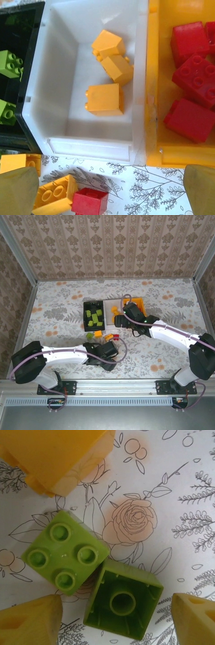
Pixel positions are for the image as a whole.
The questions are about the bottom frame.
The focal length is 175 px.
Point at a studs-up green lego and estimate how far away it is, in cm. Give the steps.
Location: (65, 557)
Edge pixels: (44, 578), (88, 528)
Size in pixels = sqrt((88 - 44)^2 + (578 - 528)^2) = 67 px
True size: about 3.3 cm
Distance = focal length * true size / size in pixels = 175 * 3.3 / 67 = 8.6 cm
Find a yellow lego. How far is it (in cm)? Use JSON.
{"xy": [53, 457], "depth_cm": 6.7}
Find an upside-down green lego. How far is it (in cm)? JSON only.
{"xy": [123, 599], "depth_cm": 9.8}
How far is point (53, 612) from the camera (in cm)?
8.1
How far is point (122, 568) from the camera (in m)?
0.09
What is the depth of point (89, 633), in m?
0.11
